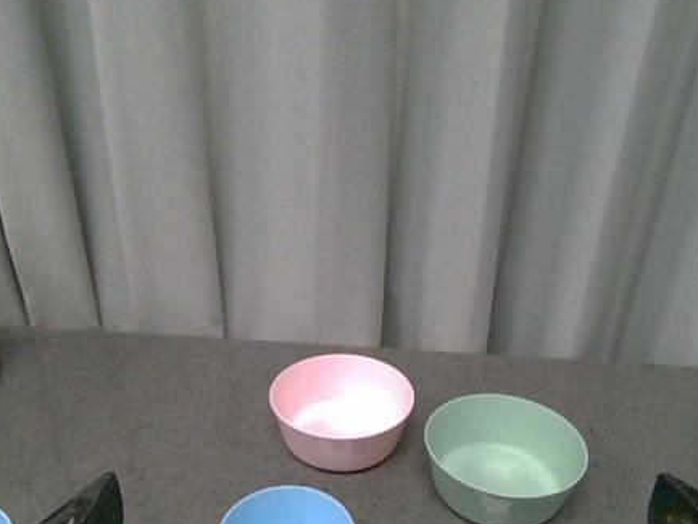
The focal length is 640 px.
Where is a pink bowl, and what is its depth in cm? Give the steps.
Pixel: (342, 407)
Opposite edges: (274, 413), (408, 413)
Size in the image = 408 - 274 = 134 px
Actual size ≈ 11.3 cm
Distance = focal length * actual size / size in the image = 640 * 11.3 / 134 = 54.0 cm
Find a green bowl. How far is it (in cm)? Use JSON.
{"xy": [506, 458], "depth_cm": 52.5}
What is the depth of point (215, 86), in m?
0.583
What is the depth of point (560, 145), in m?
0.599
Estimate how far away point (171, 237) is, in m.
0.642
